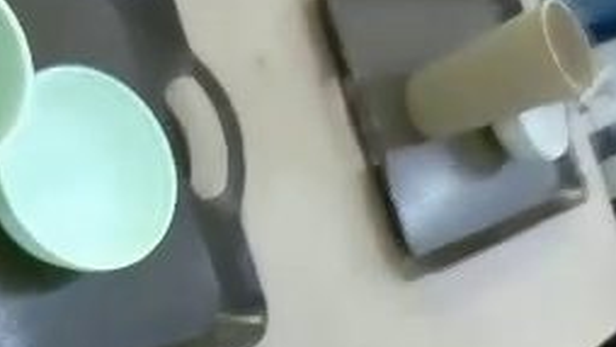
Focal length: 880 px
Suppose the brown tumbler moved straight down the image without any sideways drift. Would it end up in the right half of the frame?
yes
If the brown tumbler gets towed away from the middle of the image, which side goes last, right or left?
left
